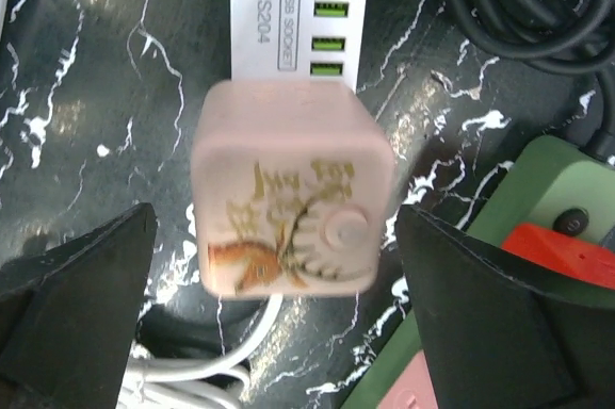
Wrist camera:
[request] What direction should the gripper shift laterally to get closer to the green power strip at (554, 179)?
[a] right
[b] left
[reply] [a]
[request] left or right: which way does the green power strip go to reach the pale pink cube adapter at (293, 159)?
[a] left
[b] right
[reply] [a]
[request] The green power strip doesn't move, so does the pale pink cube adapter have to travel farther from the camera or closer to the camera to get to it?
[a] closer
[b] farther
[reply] [b]
